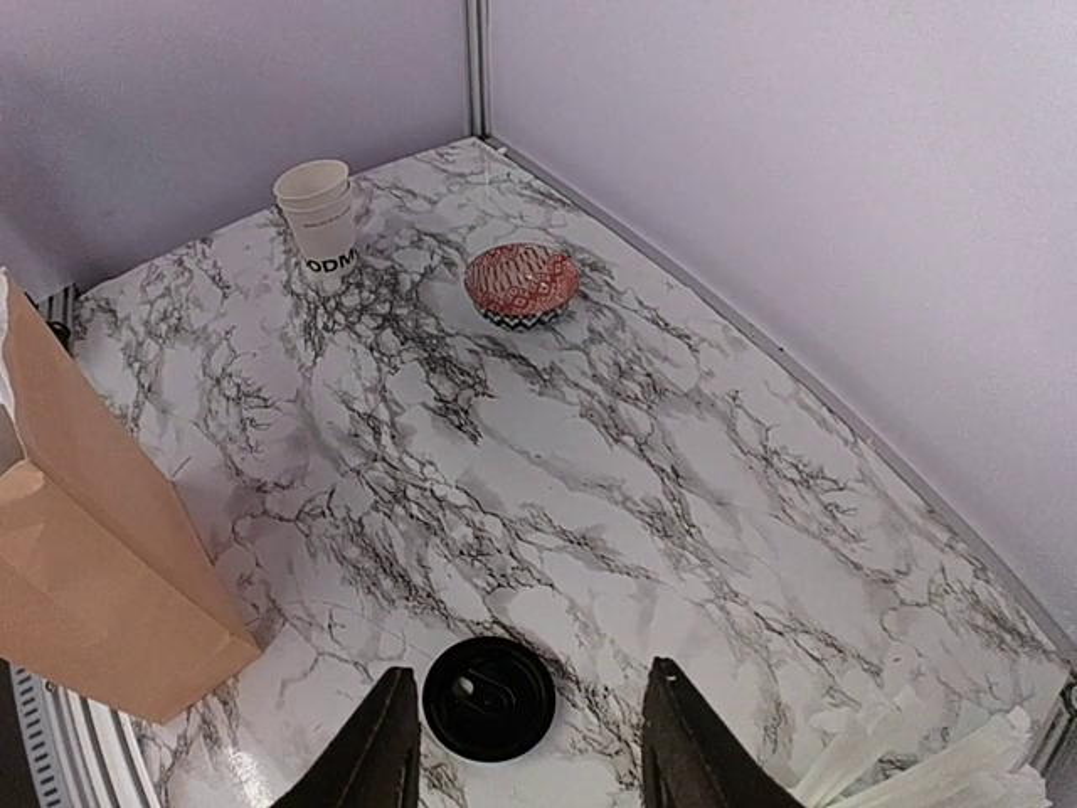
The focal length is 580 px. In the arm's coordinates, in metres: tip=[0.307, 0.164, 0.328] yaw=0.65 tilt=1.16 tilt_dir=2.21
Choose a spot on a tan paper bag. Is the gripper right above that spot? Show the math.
Tan paper bag: pixel (118, 610)
Where the gripper would land: (513, 781)
Error right in the image ≈ -0.222 m
Error up in the image ≈ 0.055 m
Image right, in the arm's axes = (cos(yaw), sin(yaw)) = (cos(0.65), sin(0.65)) = (0.796, 0.605)
Image up, in the arm's axes = (-sin(yaw), cos(yaw)) = (-0.605, 0.796)
Move = error right × image right + error up × image up = -0.222 × (0.796, 0.605) + 0.055 × (-0.605, 0.796) = (-0.210, -0.091) m
Target = tip + move = (0.307, 0.164) + (-0.210, -0.091) = (0.097, 0.073) m
Length of the move = √((-0.210)² + (-0.091)²) = 0.229 m
Lined up (within 0.02 m)? 0.229 ≥ 0.02, so no
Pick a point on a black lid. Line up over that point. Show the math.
Black lid: pixel (488, 691)
Where the gripper would land: (513, 781)
Error right in the image ≈ -0.017 m
Error up in the image ≈ 0.065 m
Image right, in the arm's axes = (cos(yaw), sin(yaw)) = (cos(0.65), sin(0.65)) = (0.796, 0.605)
Image up, in the arm's axes = (-sin(yaw), cos(yaw)) = (-0.605, 0.796)
Move = error right × image right + error up × image up = -0.017 × (0.796, 0.605) + 0.065 × (-0.605, 0.796) = (-0.053, 0.041) m
Target = tip + move = (0.307, 0.164) + (-0.053, 0.041) = (0.254, 0.205) m
Length of the move = √((-0.053)² + 0.041²) = 0.067 m
Lined up to begin with (within 0.02 m)? 0.067 ≥ 0.02, so no
